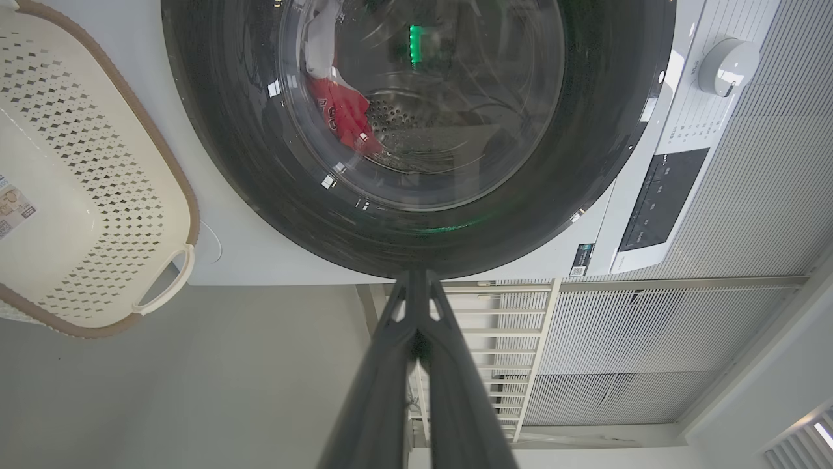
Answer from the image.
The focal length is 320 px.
For my lab report, what is the width of the round white knob located at <727, 64>, in centimeters? Roughly is fine. Spell it out.
Five centimetres.
Distance between the round white knob located at <727, 64> and the dark control panel located at <660, 198> please
[centimeters] Roughly is fine. Spell it out.
Sixteen centimetres.
What depth does the camera see the dark control panel located at <660, 198> at, in centimeters? Roughly is fine. Spell it out.
Forty-two centimetres.
How far does the round white knob located at <727, 64> lie from the point of view of this shot, in centimeters? Roughly is fine. Spell it out.
Thirty-one centimetres.
